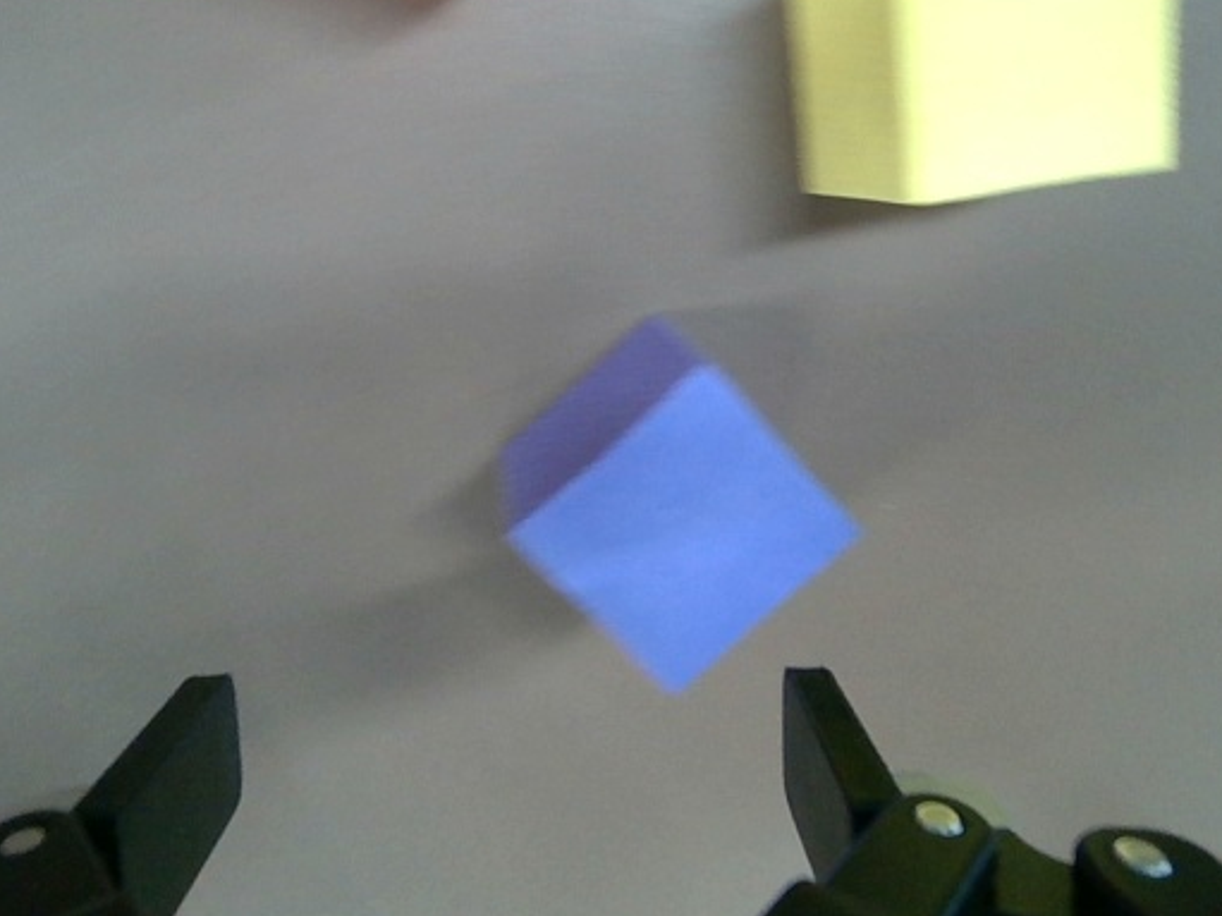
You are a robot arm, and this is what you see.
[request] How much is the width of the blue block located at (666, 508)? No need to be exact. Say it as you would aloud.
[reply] eight centimetres
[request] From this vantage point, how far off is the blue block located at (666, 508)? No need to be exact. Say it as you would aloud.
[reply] twenty-one centimetres
